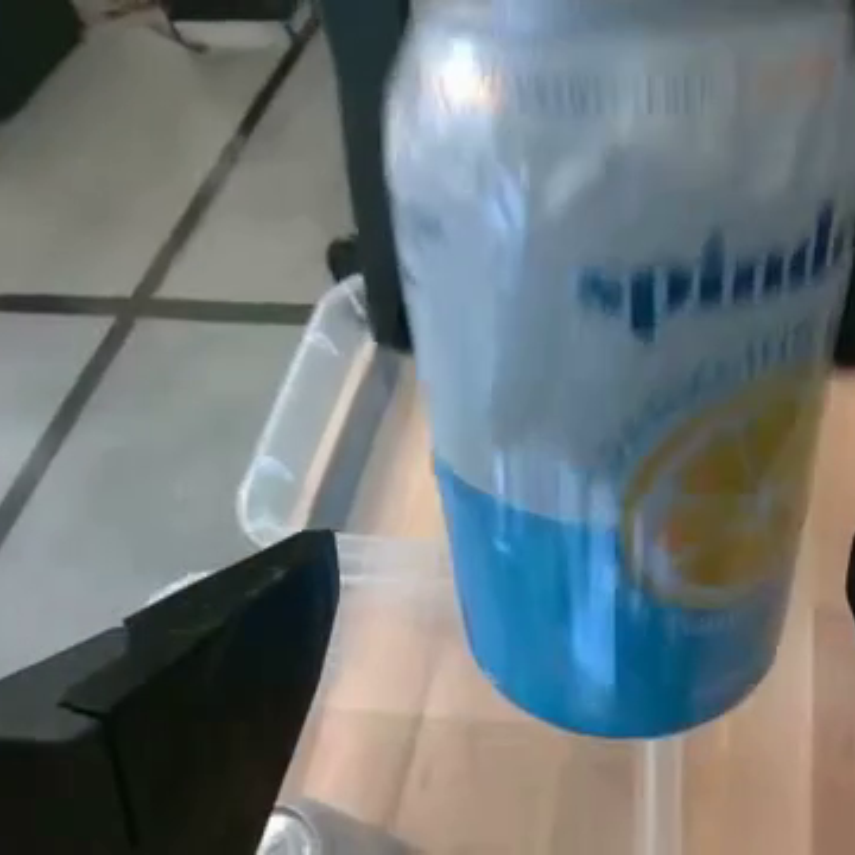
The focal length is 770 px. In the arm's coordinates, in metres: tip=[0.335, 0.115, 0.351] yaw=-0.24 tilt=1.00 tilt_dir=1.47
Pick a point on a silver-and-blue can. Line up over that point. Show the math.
Silver-and-blue can: at (625, 404)
Going straight down, the gripper lands at: (610, 582)
Gap right in the picture ≈ 0.007 m
Gap up in the picture ≈ 0.011 m
Picture right, in the arm's axes = (cos(yaw), sin(yaw)) = (cos(-0.24), sin(-0.24)) = (0.971, -0.238)
Picture up, in the arm's axes = (-sin(yaw), cos(yaw)) = (0.238, 0.971)
Move = gap right * picture right + gap up * picture up = 0.007 * (0.971, -0.238) + 0.011 * (0.238, 0.971) = (0.009, 0.009) m
Goal = tip + move = (0.335, 0.115) + (0.009, 0.009) = (0.344, 0.124) m
Length of the move = sqrt(0.009^2 + 0.009^2) = 0.013 m
Lined up before the move (within 0.02 m)? 0.013 < 0.02, so yes
